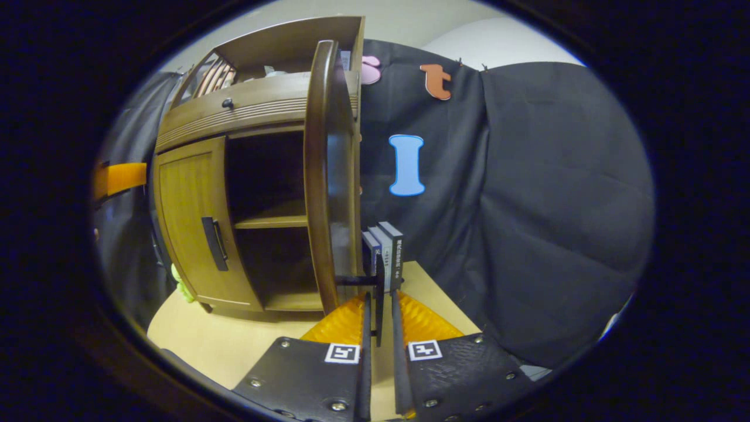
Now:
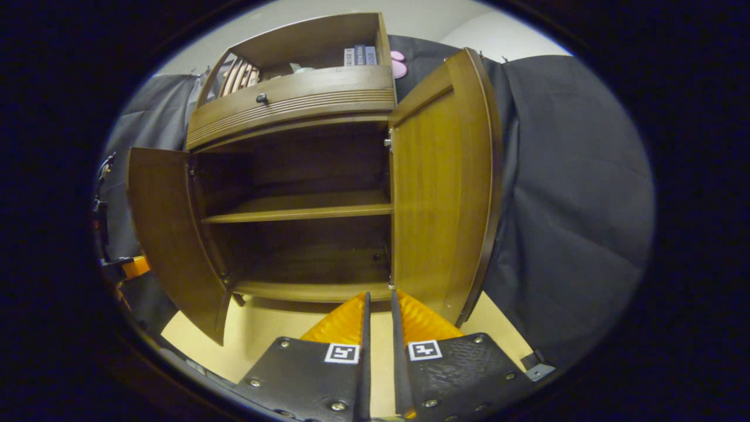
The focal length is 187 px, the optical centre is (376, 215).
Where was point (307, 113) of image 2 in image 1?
[269, 119]
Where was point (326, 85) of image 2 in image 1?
[292, 90]
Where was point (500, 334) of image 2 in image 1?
hidden
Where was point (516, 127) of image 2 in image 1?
[486, 136]
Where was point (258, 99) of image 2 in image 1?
[224, 104]
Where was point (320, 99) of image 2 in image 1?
[284, 106]
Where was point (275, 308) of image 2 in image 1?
[241, 317]
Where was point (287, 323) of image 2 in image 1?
[254, 333]
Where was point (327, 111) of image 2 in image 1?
[289, 118]
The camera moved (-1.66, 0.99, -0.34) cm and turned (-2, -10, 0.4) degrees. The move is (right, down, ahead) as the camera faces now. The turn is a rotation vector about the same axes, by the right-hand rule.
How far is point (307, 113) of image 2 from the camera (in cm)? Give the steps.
Match in image 1: (269, 119)
Lens distortion: too large to triangulate
Estimated depth ≈ 24.7 cm
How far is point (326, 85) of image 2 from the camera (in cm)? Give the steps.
Match in image 1: (292, 90)
Lens distortion: too large to triangulate
Estimated depth ≈ 23.9 cm
